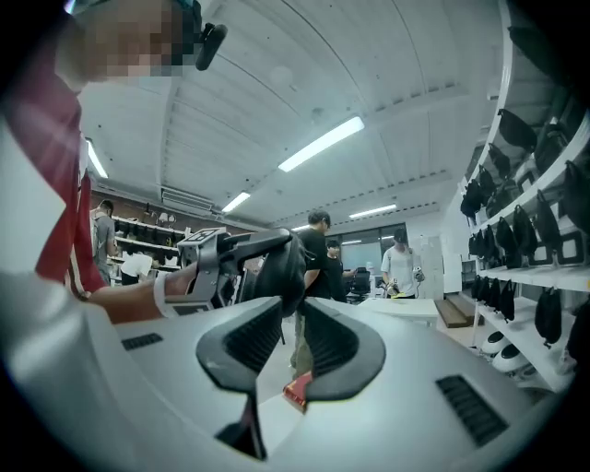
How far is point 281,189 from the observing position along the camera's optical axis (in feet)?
10.138

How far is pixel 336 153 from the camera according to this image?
1.991 meters

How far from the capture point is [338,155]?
2.029 metres

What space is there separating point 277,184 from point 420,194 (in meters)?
3.634

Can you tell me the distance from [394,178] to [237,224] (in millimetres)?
4593

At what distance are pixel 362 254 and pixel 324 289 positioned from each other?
4.171m

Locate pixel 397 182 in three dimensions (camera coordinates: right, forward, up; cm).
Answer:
(226.0, 254.5, 104.3)

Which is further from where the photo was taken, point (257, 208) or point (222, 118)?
point (257, 208)

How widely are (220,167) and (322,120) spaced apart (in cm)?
201.3

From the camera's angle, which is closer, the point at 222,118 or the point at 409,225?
the point at 222,118

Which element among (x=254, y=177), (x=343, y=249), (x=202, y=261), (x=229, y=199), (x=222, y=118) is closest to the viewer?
(x=202, y=261)

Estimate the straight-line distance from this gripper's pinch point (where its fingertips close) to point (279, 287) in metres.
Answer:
0.048

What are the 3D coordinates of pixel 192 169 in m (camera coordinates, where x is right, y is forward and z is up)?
(-1.997, 2.236, 1.205)

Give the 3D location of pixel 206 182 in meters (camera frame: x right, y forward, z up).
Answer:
(-1.955, 2.733, 1.069)

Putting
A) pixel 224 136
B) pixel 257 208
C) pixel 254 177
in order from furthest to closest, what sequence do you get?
pixel 257 208
pixel 254 177
pixel 224 136

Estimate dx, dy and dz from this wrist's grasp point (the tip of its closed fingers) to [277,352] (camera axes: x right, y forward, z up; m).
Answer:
(-0.216, 1.427, -1.611)

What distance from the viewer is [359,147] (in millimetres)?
1809

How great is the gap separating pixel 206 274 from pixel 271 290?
0.086 m

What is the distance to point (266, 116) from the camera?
1409mm

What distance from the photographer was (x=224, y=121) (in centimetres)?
141.0

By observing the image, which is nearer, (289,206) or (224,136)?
(224,136)

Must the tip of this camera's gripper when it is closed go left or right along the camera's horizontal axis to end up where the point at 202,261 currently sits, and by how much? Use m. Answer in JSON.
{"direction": "left", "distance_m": 0.115}

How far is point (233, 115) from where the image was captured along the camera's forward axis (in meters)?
1.354

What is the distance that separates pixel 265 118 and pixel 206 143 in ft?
3.342

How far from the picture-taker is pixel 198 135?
1559mm

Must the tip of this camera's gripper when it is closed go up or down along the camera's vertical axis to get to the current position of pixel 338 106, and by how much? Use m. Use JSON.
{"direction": "up", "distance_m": 1.477}

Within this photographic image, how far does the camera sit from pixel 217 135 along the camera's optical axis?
161.9cm
